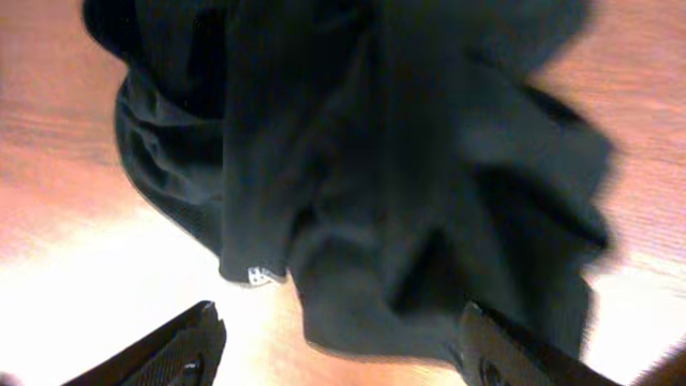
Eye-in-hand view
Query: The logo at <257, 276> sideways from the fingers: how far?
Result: left: 5 cm
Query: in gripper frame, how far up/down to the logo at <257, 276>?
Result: down: 5 cm
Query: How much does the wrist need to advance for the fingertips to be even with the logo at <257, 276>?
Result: 8 cm
